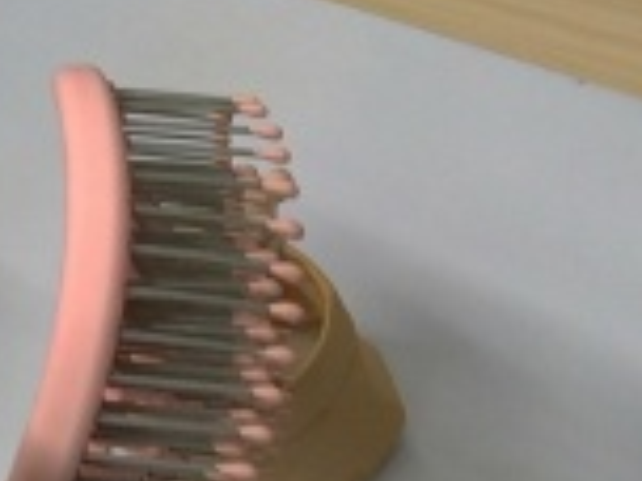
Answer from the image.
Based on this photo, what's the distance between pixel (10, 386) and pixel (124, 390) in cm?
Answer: I get 26.3 cm.
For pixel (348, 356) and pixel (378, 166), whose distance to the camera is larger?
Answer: Pixel (378, 166) is the farther one.
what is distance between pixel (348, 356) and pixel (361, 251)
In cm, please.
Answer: Approximately 10.9 cm.
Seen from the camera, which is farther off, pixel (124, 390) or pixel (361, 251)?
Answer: The farther one is pixel (361, 251).
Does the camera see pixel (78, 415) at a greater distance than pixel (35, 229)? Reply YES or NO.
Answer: NO
